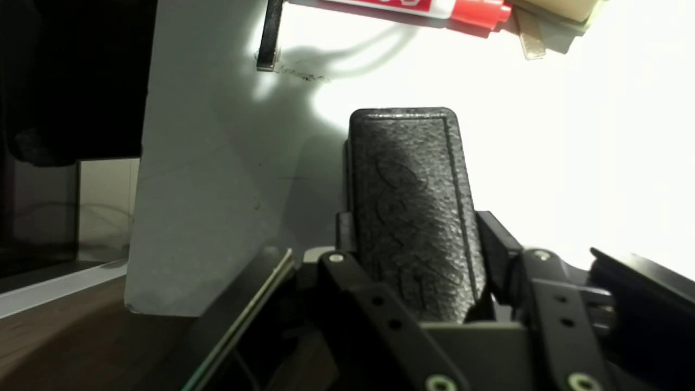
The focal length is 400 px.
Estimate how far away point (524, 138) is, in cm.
20.0
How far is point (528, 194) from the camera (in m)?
0.20
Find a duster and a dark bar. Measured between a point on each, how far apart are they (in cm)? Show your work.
Duster: at (405, 178), depth ≈ 16.2 cm
Dark bar: at (270, 41), depth ≈ 22.4 cm
Offset across the image ≈ 10.5 cm
Depth offset = 22.4 − 16.2 = 6.2 cm
Distance = √(offset across the image² + depth offset²) = √(10.5² + 6.2²) = 12.2 cm
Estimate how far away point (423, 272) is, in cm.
14.5
